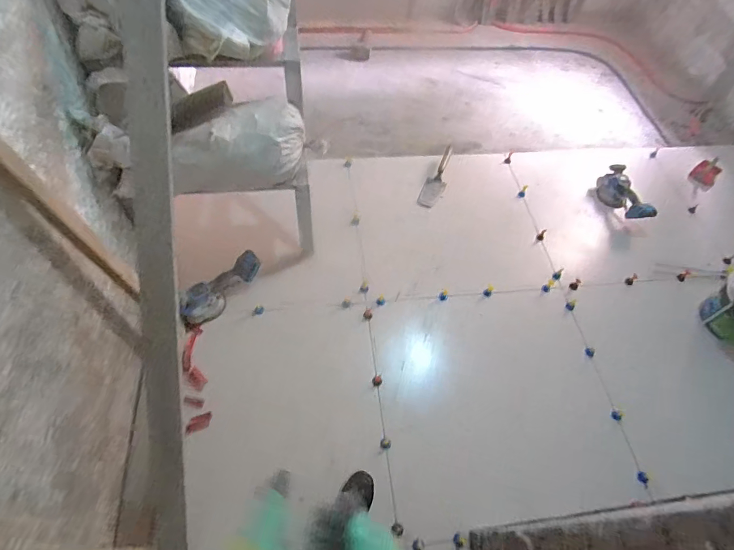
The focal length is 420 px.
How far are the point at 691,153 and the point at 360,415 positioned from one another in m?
1.907

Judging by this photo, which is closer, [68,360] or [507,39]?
[68,360]

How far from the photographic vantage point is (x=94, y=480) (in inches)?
40.77

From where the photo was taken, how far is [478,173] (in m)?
1.841

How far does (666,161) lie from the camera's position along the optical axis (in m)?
1.872

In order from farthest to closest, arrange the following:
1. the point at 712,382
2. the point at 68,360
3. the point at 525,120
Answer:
the point at 525,120 → the point at 712,382 → the point at 68,360

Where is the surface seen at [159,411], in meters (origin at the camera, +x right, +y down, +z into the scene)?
(-0.475, 0.315, 0.973)

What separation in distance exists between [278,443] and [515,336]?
0.889m

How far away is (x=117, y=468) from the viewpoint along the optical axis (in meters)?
1.147

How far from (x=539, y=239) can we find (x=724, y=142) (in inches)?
43.76

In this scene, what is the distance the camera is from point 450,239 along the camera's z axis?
68.26 inches

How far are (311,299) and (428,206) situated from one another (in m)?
0.663

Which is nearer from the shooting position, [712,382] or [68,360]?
[68,360]

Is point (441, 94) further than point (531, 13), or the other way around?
point (531, 13)

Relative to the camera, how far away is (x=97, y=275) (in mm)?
1131

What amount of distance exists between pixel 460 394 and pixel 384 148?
1146mm

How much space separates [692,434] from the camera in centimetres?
145.9

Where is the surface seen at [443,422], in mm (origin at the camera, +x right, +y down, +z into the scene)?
(245, 477, 1355)

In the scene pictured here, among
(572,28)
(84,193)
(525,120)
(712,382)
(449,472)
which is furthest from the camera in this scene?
(572,28)

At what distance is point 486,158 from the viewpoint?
6.180ft

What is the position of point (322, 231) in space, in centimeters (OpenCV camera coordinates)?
(-16.9, -16.4, 161.6)

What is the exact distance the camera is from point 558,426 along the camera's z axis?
1372mm

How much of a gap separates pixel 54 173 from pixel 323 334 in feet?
2.906
